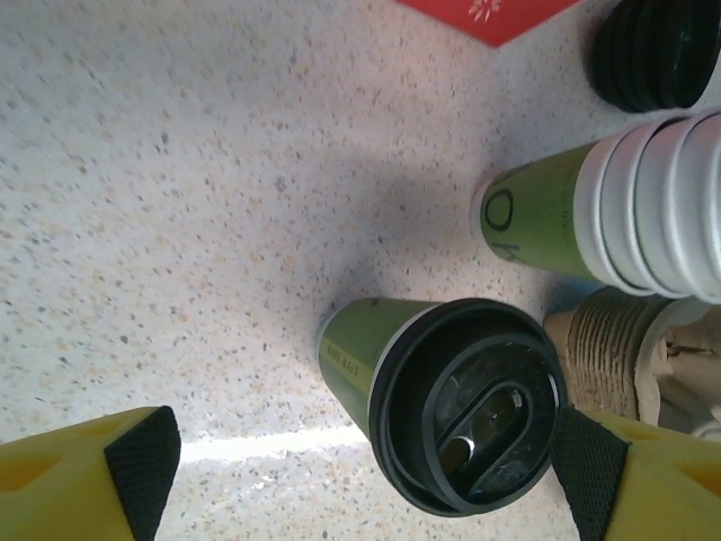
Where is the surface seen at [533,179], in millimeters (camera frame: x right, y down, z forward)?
(101, -53, 256)

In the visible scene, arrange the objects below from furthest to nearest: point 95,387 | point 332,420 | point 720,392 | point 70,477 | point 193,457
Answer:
point 720,392 → point 332,420 → point 193,457 → point 95,387 → point 70,477

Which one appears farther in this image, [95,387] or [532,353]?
[95,387]

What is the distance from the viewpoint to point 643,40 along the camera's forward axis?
12.05 inches

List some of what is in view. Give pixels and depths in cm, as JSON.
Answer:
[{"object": "glossy black plastic lid", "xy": [468, 406], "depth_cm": 16.2}]

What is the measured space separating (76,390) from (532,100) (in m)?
0.348

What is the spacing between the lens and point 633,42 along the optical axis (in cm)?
31.3

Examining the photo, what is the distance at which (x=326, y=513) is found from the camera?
0.915ft

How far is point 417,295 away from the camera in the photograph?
0.974 feet

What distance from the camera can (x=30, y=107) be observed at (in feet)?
0.656

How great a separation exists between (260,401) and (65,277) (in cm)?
12.1

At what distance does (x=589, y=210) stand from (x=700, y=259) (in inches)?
1.99

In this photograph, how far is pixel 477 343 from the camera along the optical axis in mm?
159

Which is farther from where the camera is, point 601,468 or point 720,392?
point 720,392

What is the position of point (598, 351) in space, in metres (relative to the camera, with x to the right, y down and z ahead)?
(0.153, 0.052, 0.280)

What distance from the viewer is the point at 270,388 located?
10.16 inches

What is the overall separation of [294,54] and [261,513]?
0.270 meters

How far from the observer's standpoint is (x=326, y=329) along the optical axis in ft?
0.844
